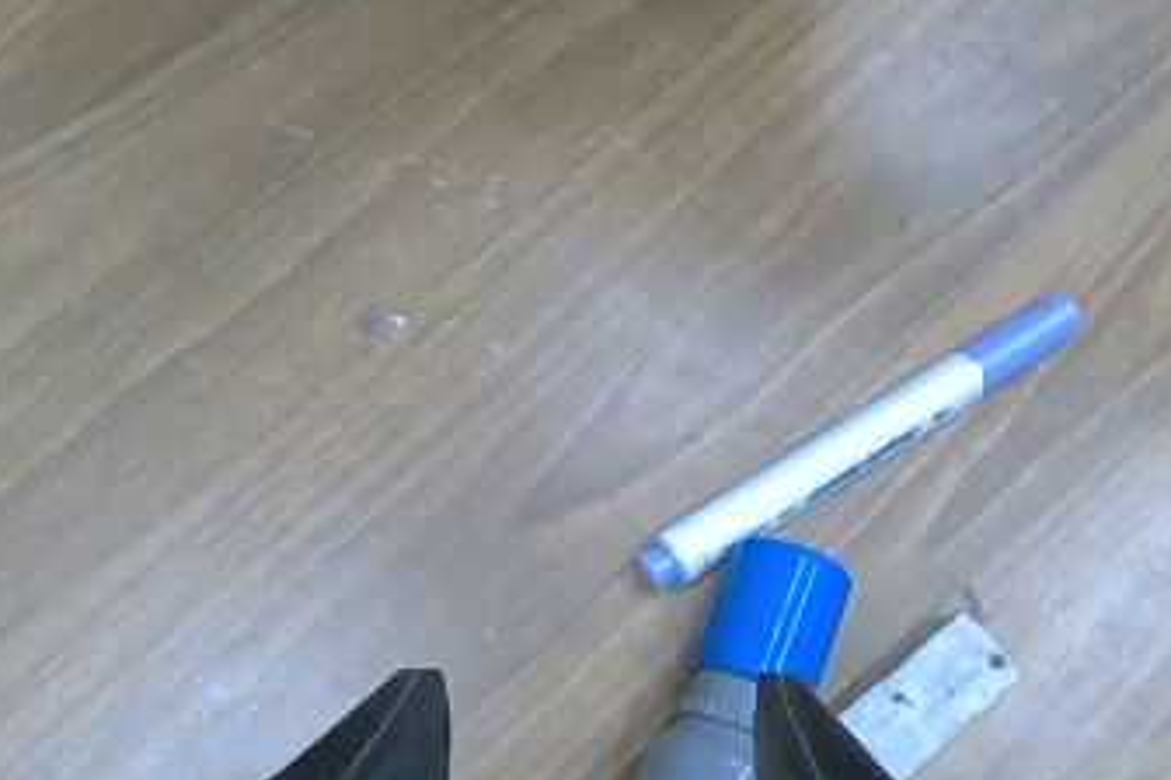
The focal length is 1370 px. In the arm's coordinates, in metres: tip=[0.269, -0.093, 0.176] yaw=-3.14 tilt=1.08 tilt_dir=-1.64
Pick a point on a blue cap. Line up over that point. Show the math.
Blue cap: at (782, 593)
Where the gripper would land: (532, 757)
Error right in the image: about 0.051 m
Error up in the image: about 0.033 m
Image right, in the arm's axes = (cos(yaw), sin(yaw)) = (cos(-3.14), sin(-3.14)) = (-1.000, -0.002)
Image up, in the arm's axes = (-sin(yaw), cos(yaw)) = (0.002, -1.000)
Move = error right * image right + error up * image up = 0.051 * (-1.000, -0.002) + 0.033 * (0.002, -1.000) = (-0.051, -0.033) m
Goal = tip + move = (0.269, -0.093) + (-0.051, -0.033) = (0.218, -0.126) m
Length of the move = sqrt((-0.051)^2 + (-0.033)^2) = 0.061 m
Lined up to begin with (within 0.02 m)? 0.061 >= 0.02, so no
